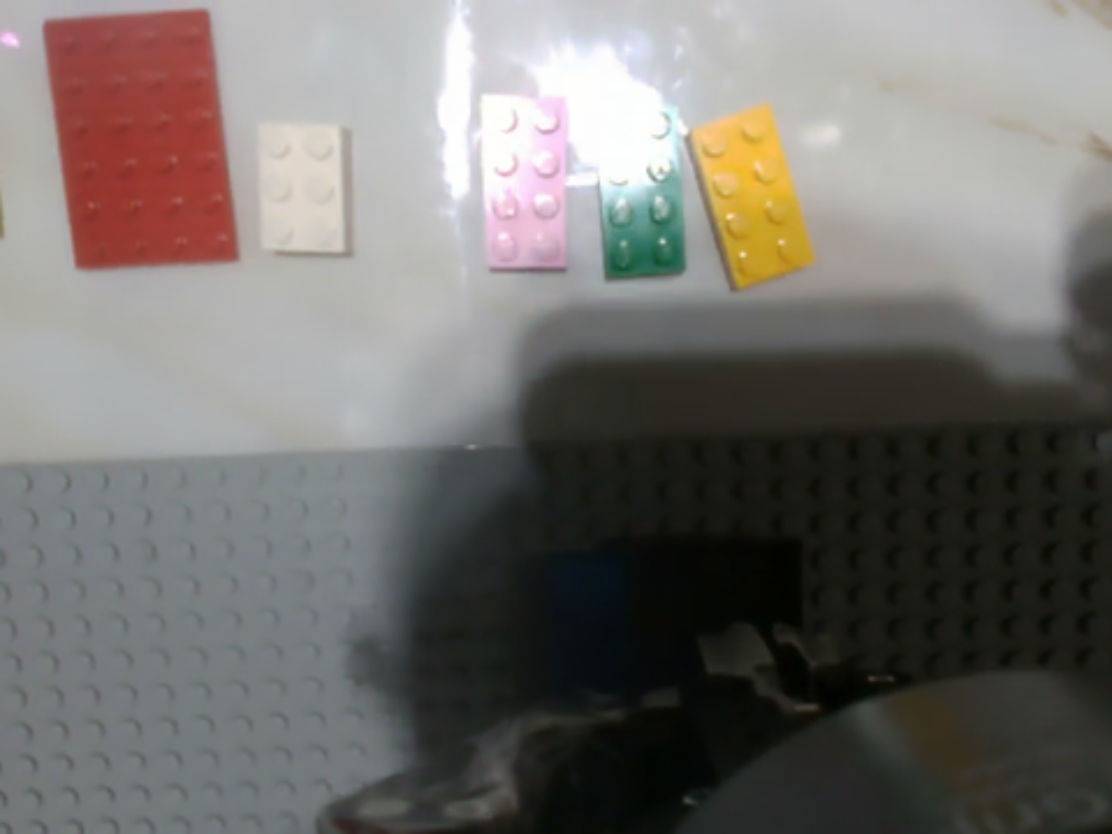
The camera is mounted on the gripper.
I'd like the real length of the orange-yellow block at <765, 251>, please.
32 mm
At what distance from the camera does the orange-yellow block at <765, 251> appear?
205 mm
How long is the pink brick at <524, 123>, measured along its longest visible side?
33 mm
